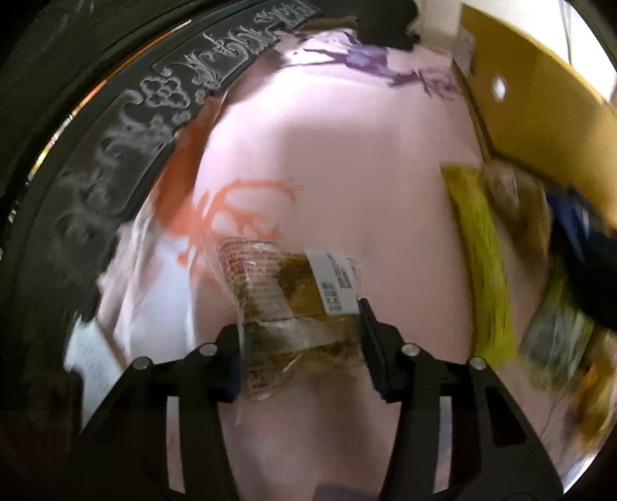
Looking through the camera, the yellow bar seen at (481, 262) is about 0.11 metres away.
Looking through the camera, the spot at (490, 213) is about 0.12 metres away.
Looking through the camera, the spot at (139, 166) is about 0.11 metres away.
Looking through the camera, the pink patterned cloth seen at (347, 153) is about 0.17 metres away.
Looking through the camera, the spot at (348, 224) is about 0.15 metres away.
